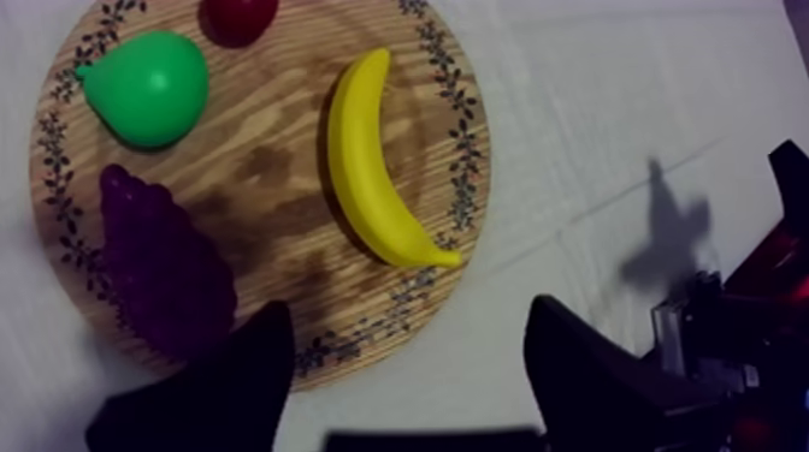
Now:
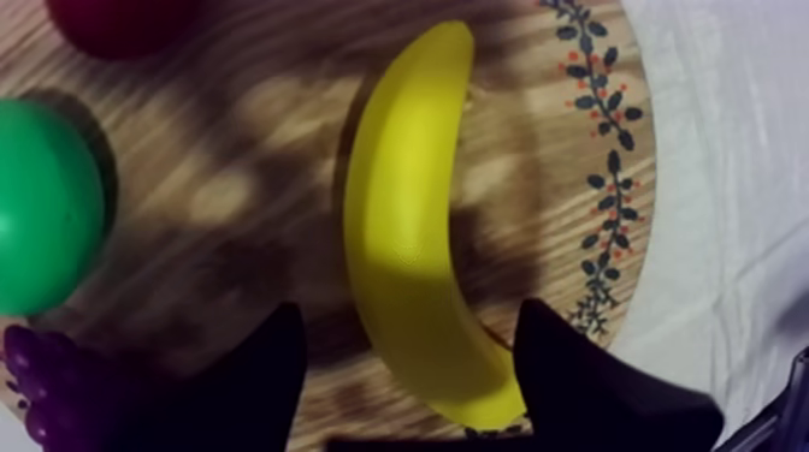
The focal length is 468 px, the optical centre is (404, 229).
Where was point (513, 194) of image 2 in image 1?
[409, 138]
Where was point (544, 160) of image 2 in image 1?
[425, 121]
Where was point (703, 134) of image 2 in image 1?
[522, 124]
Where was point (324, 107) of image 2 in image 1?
[317, 86]
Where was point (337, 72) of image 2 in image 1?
[325, 71]
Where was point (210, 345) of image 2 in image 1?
[234, 211]
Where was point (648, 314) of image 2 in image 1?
[504, 231]
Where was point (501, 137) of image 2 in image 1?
[402, 109]
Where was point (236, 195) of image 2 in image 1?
[269, 121]
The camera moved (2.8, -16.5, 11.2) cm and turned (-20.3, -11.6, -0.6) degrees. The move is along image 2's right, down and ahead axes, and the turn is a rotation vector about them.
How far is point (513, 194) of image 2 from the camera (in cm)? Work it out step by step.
Same point in image 1: (409, 138)
Lens distortion: small
With the camera's turn undone = (409, 138) rotated by (20.3, 11.6, 0.6) degrees = (517, -61)
Parallax in y = -61 - 194 = -255 px
Pixels from centre = -61 - 229 = -290 px
Depth = (focal length * move down - pixels from centre * move ahead) / parallax = (468 * (-16.5) - (-290) * 11.2) / (-255) = (-7722 - (-3248)) / (-255) = -4474 / (-255) = 17.5 cm
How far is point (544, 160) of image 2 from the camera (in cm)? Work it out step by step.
Same point in image 1: (425, 121)
Lens distortion: small
With the camera's turn undone = (425, 121) rotated by (20.3, 11.6, 0.6) degrees = (538, -86)
Parallax in y = -86 - 160 = -246 px
Pixels from centre = -86 - 229 = -315 px
Depth = (focal length * move down - pixels from centre * move ahead) / parallax = (468 * (-16.5) - (-315) * 11.2) / (-246) = (-7722 - (-3528)) / (-246) = -4194 / (-246) = 17.0 cm
